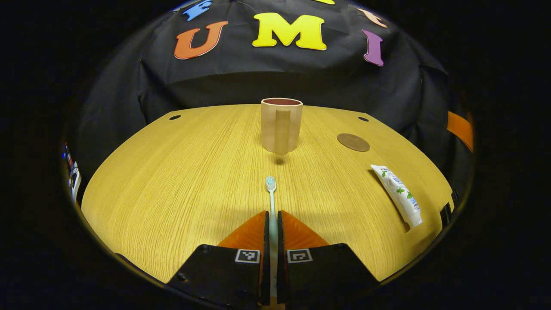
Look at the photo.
Is point x=247, y=189 further away from the camera than point x=368, y=165? Answer: no
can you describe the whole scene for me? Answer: it's a fisheye view of a light wood tabletop with a cup near the middle, a flat round brown disc and a white tube with green markings. a gripper with black and orange fingers is holding a toothbrush at the bottom. behind the table there's a dark cloth with big colorful letters on it.
How far away does point x=266, y=255 sit from the point where this was shot? No need to be exact. Tell me briefly. Answer: Estimated at 7cm.
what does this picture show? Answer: a gripper holding a toothbrush over a wooden table with a cup and a tube on it.
Compare the depth of point x=284, y=185 and point x=359, y=110; which is closer to the camera? Tell me briefly. Answer: Looks like point x=284, y=185.
I'd like the distance from the camera to the toothbrush at x=270, y=190. No need to be exact. Tell me briefly. Answer: 18cm.
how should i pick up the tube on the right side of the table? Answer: grip it gently around the middle so you don't squeeze out whatever's inside.
